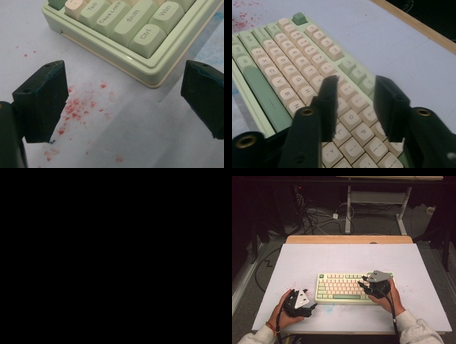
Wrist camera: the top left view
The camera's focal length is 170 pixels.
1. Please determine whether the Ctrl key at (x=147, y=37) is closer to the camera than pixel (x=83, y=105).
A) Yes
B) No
A
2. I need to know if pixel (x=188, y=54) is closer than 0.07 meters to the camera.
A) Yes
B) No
B
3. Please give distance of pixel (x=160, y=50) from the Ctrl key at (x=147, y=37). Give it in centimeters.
1.2 centimeters
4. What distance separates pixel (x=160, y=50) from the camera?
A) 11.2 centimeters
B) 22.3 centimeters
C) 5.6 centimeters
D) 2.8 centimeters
A
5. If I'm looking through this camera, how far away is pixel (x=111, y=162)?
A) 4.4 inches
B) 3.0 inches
A
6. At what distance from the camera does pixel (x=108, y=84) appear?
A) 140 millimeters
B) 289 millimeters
A
